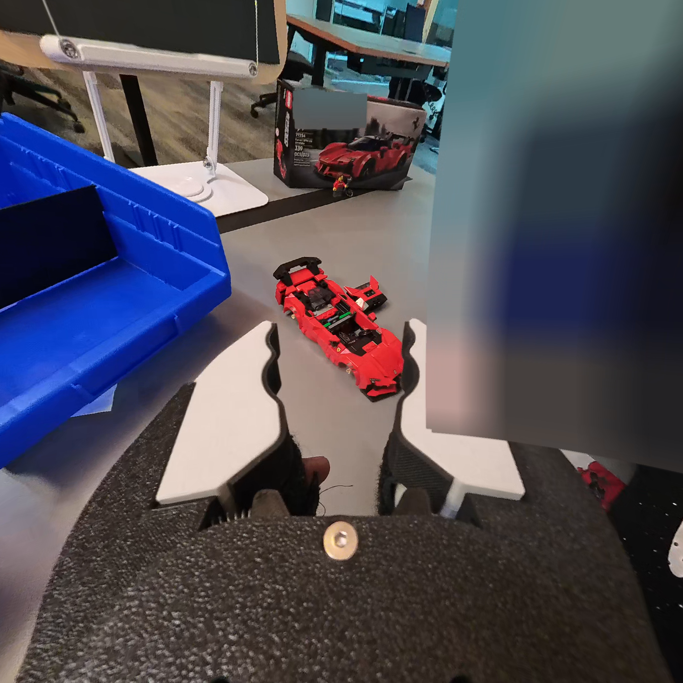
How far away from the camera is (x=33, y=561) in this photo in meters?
0.164

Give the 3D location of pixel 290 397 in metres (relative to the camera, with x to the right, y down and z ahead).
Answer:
(-0.047, 0.052, 0.266)

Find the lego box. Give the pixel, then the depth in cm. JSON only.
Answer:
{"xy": [343, 148], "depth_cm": 51.6}

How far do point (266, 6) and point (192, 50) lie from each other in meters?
0.121

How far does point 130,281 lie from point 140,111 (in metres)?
1.808

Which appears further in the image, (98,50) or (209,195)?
(209,195)

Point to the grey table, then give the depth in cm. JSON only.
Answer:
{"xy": [332, 236], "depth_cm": 45.7}

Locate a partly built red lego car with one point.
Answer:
(334, 332)

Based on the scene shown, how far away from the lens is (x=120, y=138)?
1918 mm

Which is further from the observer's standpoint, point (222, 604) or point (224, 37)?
point (224, 37)

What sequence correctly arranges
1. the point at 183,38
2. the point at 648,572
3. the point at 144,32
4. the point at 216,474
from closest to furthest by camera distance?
1. the point at 216,474
2. the point at 648,572
3. the point at 144,32
4. the point at 183,38

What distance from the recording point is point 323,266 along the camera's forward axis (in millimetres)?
403

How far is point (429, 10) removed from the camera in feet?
10.878

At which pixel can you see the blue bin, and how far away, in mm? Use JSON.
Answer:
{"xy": [111, 295], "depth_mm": 285}

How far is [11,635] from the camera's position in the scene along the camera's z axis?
0.146 metres

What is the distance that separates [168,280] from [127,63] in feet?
0.689

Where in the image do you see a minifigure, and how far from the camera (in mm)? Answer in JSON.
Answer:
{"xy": [340, 185], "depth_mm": 530}

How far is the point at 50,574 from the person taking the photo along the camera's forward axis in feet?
0.534

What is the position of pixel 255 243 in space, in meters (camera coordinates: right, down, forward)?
(-0.120, -0.138, 0.402)

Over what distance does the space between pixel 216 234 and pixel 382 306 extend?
8.44 inches

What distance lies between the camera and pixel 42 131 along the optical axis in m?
0.261

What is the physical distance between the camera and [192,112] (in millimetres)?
2510
